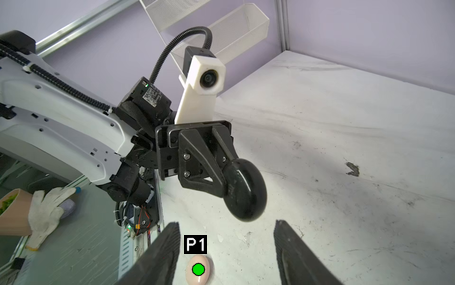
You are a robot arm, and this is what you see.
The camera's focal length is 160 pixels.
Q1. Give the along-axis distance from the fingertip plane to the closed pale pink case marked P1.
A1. 10.6 centimetres.

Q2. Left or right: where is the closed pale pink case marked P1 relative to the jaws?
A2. Left.

